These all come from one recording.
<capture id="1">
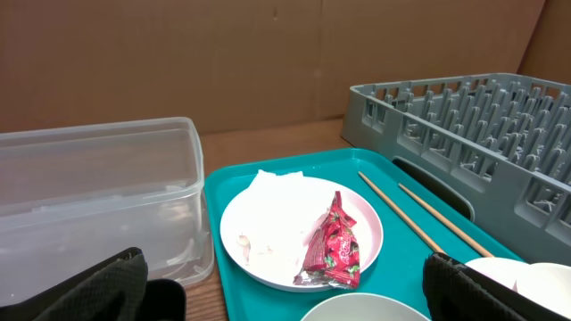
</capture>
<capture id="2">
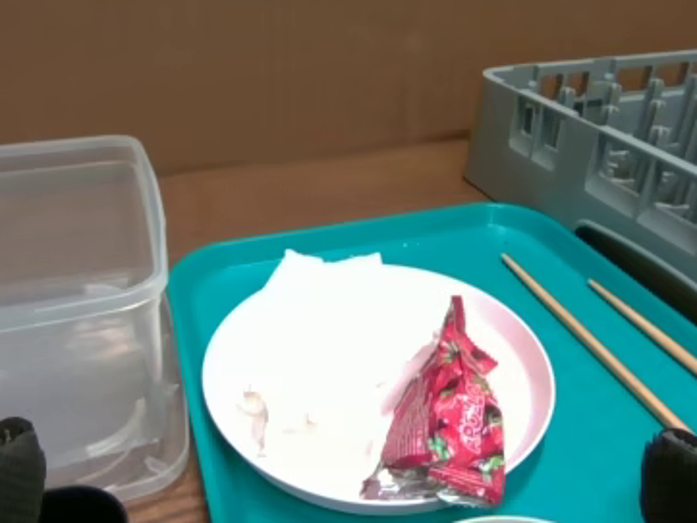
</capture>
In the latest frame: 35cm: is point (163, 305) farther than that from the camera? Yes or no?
no
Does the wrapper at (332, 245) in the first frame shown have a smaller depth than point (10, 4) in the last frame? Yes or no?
yes
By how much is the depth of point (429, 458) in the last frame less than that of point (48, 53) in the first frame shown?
20.0cm
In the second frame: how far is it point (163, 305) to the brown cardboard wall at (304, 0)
39.1cm
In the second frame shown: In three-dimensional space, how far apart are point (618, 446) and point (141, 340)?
23.9cm
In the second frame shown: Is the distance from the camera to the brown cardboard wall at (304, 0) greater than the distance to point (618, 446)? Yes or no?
yes
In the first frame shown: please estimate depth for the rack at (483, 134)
56.9cm
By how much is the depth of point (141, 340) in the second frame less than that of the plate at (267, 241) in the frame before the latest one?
6.3cm
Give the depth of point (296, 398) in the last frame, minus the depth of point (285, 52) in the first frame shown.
-24.9cm
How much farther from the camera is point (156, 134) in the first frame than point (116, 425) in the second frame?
8.0cm
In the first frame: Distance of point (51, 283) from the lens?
25.6cm
